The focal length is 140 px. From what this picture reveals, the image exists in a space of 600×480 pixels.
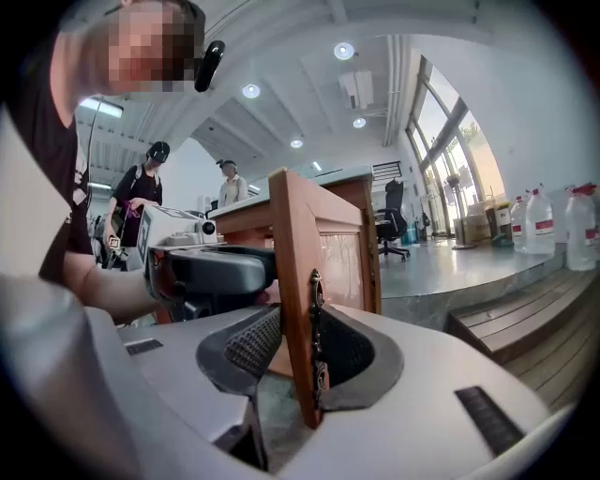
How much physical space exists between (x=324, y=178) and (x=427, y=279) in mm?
985

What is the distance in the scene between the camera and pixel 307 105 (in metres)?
4.78

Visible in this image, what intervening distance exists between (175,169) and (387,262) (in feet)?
14.84

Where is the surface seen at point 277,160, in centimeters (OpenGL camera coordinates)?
(-140.8, 431.0, -763.0)

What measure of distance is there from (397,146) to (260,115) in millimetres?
6309

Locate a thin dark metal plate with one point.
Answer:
[317, 319]

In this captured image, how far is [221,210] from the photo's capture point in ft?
1.62

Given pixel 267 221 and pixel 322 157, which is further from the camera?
pixel 322 157

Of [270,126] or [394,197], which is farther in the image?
[270,126]

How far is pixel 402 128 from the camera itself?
4157 millimetres

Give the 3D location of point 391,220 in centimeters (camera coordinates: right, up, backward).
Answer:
(111.7, 17.4, -157.9)

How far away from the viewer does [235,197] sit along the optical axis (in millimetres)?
1678

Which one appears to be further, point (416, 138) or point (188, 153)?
point (416, 138)

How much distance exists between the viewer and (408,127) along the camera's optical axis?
157.85 inches

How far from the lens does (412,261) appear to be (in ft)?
4.52

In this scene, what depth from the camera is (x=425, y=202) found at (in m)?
3.95

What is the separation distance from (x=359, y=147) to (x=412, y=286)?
7154 mm

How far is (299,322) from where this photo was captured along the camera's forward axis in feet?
0.32
